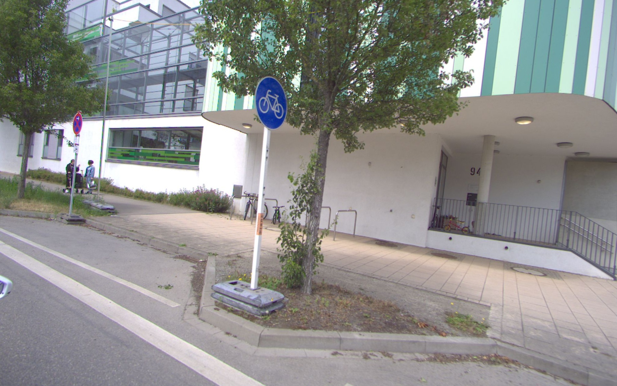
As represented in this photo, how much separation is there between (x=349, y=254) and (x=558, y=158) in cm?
898

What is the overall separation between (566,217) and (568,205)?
172cm

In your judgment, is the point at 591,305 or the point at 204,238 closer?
the point at 591,305

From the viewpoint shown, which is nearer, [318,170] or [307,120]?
[318,170]

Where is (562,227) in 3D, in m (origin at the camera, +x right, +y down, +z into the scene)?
(7.79, 0.76, 9.79)

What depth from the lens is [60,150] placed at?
80.6 feet

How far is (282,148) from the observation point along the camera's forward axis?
43.9 ft

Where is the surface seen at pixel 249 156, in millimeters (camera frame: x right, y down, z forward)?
(-2732, -1963, 14334)

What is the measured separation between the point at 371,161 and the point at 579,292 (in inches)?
262

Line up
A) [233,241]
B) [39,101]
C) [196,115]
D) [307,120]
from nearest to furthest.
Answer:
[307,120]
[233,241]
[39,101]
[196,115]

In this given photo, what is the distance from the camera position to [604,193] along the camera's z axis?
1060cm

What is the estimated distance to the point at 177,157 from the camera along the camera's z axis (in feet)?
62.1

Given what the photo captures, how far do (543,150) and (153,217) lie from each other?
13331 millimetres

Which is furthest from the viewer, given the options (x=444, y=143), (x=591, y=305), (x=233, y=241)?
(x=444, y=143)

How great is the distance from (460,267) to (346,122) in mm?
5182

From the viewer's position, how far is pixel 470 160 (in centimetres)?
1273

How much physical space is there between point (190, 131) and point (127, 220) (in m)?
10.2

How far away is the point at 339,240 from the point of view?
9.90 metres

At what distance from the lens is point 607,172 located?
34.7 feet

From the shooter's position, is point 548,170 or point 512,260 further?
point 548,170

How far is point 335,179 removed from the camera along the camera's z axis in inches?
473

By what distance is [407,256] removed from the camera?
328 inches

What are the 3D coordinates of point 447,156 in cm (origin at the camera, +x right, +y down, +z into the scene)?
(566, -177, 1303)
